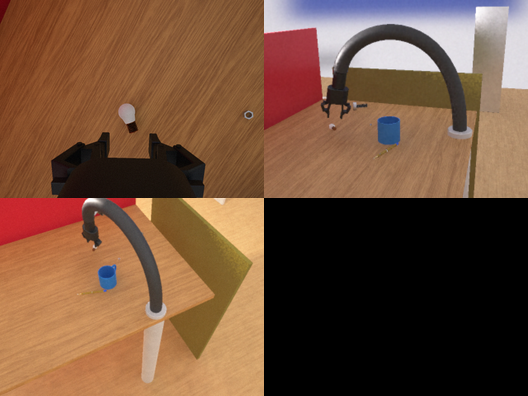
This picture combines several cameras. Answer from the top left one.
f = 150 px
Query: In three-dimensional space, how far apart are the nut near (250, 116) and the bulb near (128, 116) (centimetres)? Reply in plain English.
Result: roughly 15.3 centimeters
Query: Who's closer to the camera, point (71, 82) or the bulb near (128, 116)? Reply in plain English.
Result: It's the bulb near (128, 116).
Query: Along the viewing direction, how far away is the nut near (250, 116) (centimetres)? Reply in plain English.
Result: 18.9 centimeters.
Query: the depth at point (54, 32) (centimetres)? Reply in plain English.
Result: About 23.1 centimeters.
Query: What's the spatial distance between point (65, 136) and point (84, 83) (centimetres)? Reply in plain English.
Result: That's roughly 9.0 centimeters.
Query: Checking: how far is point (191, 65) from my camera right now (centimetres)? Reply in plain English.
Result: Estimated at 20.0 centimeters.
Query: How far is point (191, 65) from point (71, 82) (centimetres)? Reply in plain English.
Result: I get 17.7 centimeters.
